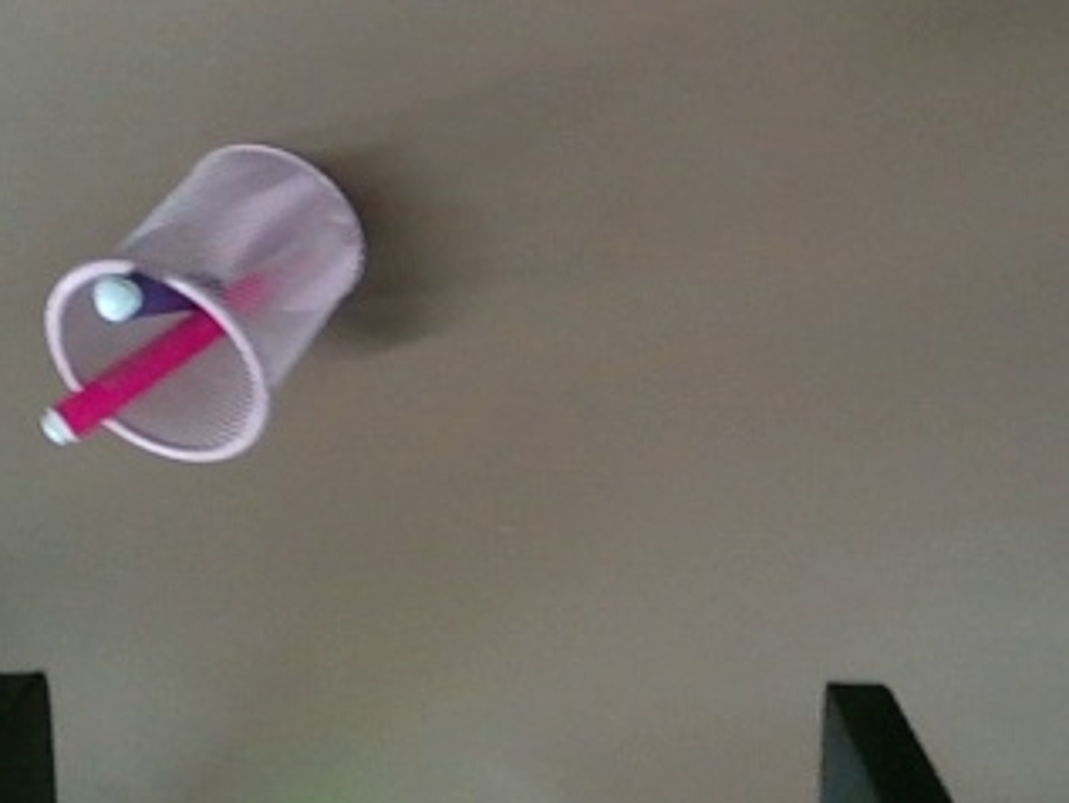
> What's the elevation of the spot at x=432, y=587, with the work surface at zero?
It's 0.0 cm up.
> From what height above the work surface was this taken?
It's 41.4 cm up.
